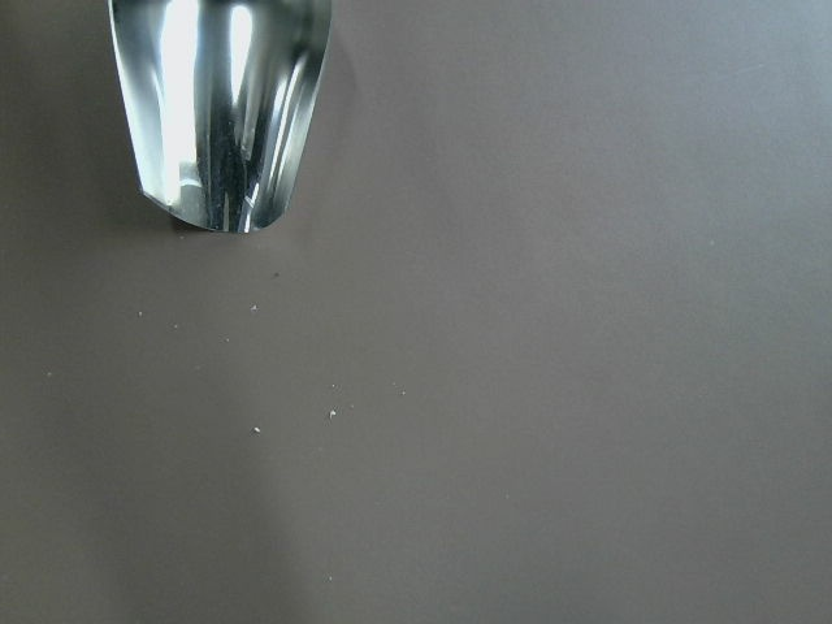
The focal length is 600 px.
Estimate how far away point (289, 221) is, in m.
0.307
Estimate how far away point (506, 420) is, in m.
0.319
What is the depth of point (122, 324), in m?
0.303
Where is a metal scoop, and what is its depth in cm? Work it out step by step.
Position in the image: (221, 74)
Edge pixels: (128, 116), (311, 116)
Size in the image = 311 - 128 = 183 px
Physical size ≈ 8.1 cm
Distance = focal length × physical size / size in the image = 600 × 8.1 / 183 = 26.6 cm
